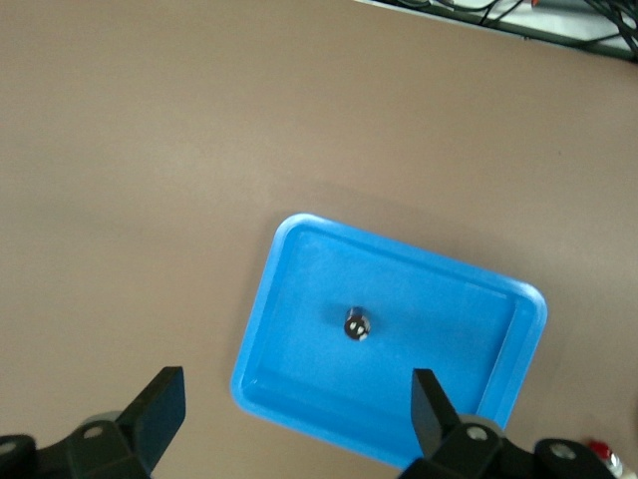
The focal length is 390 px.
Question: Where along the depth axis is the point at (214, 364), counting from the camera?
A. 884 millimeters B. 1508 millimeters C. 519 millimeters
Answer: C

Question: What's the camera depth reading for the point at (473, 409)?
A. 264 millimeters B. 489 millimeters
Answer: B

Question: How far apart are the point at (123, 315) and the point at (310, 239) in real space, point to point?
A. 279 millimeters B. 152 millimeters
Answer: A

